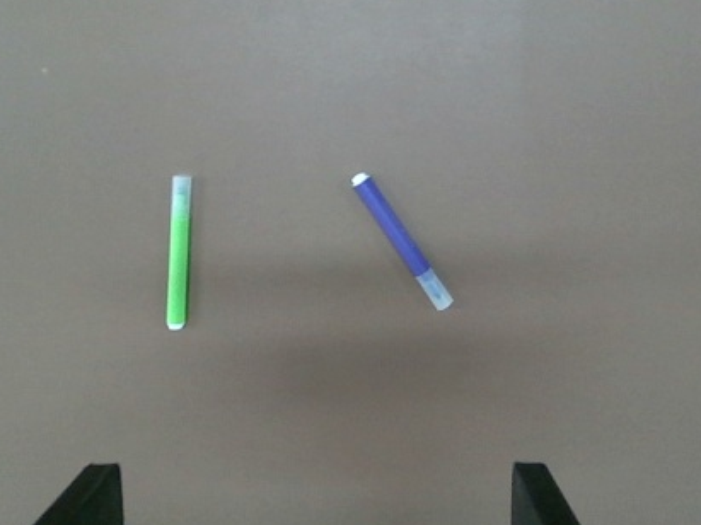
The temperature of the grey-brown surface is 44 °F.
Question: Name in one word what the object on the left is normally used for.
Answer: Drawing

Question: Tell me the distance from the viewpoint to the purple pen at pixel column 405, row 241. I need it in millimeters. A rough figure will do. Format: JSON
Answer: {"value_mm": 542}

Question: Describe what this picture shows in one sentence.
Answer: A green marker and a blue-purple marker, both with translucent caps, lie apart on a plain grey-brown surface, with two dark gripper fingers at the bottom edge.

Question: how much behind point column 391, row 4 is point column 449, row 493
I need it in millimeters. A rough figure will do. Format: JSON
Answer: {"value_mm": 86}

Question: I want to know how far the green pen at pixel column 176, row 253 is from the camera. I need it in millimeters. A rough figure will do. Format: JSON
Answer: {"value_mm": 560}

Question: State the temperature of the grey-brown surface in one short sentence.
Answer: The surface is at 44 °F.

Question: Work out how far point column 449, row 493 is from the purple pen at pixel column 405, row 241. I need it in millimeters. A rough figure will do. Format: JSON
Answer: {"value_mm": 235}

